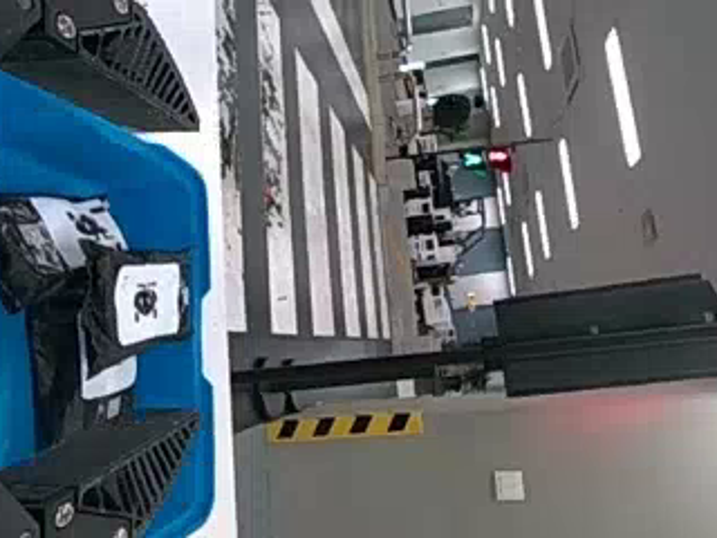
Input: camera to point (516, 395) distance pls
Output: 168 cm
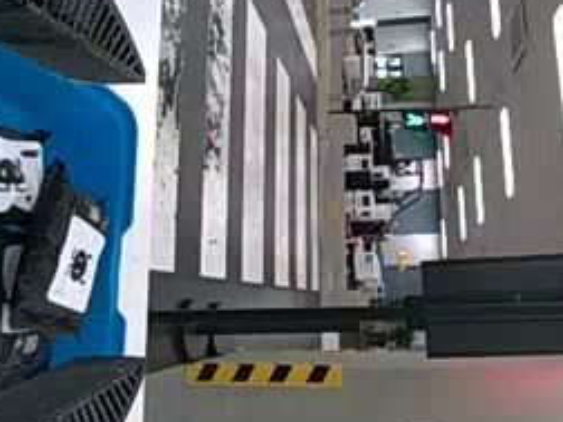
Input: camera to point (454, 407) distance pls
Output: 216 cm
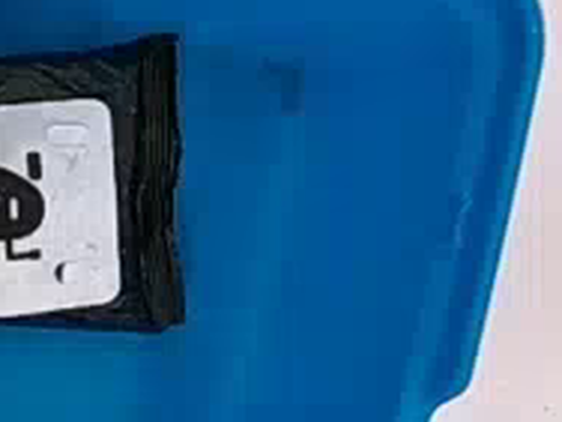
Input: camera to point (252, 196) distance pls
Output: 23 cm
